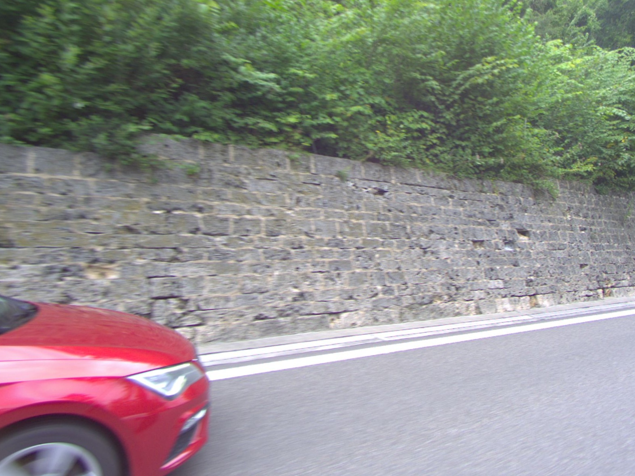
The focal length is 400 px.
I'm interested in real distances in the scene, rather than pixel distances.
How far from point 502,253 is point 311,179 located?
4807mm

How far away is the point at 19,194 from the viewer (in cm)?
489

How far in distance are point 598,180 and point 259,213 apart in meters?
11.0

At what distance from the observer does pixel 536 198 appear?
9.70 meters

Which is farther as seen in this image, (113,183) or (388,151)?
(388,151)

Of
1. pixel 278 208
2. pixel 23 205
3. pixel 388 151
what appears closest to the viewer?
pixel 23 205

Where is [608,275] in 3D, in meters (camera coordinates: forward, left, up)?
(10.48, -8.08, -1.00)

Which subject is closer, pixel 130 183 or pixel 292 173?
pixel 130 183

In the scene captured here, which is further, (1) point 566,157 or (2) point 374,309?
(1) point 566,157

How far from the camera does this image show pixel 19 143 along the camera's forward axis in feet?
16.5

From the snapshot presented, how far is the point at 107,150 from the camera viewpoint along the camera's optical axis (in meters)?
5.39

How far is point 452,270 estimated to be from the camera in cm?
774

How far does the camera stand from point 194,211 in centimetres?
573

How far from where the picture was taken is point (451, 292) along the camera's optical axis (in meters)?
7.63

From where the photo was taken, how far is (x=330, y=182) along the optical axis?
6.95m

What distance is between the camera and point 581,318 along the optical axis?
7.46m

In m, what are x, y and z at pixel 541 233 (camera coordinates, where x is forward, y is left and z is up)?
(9.47, -5.54, 0.11)

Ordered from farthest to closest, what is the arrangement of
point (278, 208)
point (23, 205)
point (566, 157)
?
point (566, 157), point (278, 208), point (23, 205)

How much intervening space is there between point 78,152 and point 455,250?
21.5 ft

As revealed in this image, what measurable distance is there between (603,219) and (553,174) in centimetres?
223

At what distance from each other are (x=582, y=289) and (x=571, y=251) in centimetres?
99

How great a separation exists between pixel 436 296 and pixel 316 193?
303 centimetres

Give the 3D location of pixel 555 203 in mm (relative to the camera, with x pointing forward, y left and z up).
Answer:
(10101, -6310, 881)
